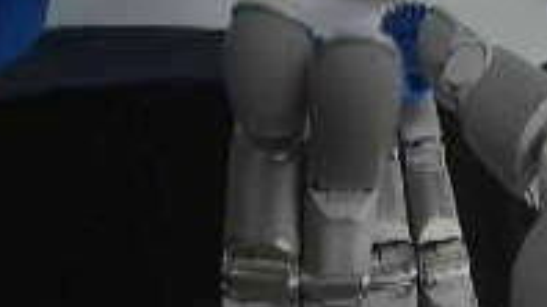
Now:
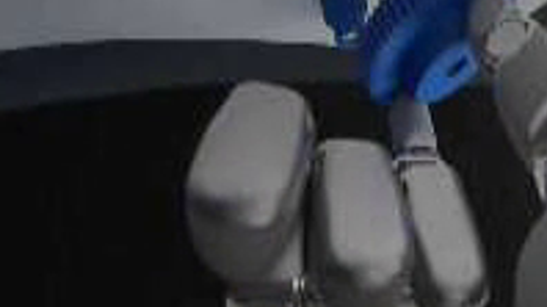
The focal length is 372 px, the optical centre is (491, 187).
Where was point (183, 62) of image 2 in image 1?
[195, 54]
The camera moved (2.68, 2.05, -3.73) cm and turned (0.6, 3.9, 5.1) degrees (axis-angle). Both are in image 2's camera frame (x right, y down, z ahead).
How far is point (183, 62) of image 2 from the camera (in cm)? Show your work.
In image 1: (195, 54)
Lens distortion: too large to triangulate
Estimated depth ~ 14.8 cm
